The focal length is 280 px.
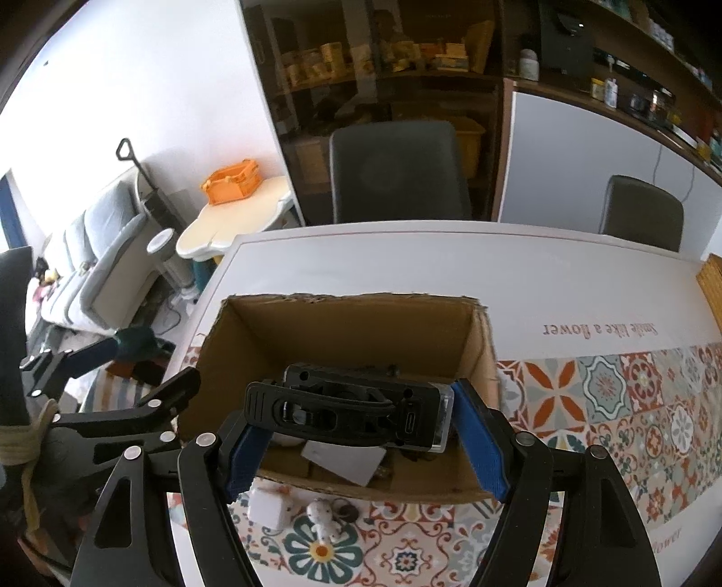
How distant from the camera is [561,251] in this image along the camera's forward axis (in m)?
0.428

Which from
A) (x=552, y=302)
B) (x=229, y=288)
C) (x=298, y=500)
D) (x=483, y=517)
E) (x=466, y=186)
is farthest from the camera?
(x=466, y=186)

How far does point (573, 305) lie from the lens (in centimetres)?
35.6

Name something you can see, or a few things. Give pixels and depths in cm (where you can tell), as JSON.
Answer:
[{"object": "small white figurine", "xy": [323, 519], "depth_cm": 22.2}, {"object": "white table", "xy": [406, 271], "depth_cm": 44.4}, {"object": "white square charger", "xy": [267, 506], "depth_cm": 23.0}, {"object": "box", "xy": [352, 334], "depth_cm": 26.1}, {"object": "small dark ring", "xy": [348, 513]}]

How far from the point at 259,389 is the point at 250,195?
1.442 meters

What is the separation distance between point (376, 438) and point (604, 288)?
51.4 cm

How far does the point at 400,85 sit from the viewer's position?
762 millimetres

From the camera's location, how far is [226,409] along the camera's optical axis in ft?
0.774

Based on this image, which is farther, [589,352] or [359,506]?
[589,352]

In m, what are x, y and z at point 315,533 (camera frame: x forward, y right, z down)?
(0.229, -0.055, 0.244)

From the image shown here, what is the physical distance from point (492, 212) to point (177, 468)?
1216mm

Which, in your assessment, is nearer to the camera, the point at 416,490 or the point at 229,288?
the point at 416,490

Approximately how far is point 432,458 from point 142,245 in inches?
79.45

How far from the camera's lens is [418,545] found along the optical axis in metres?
0.210

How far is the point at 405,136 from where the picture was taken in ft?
2.165

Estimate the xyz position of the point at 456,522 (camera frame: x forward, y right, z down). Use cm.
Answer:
(22.0, 9.7, 22.3)

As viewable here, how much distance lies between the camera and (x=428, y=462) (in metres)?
0.260

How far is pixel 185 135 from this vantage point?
1131mm
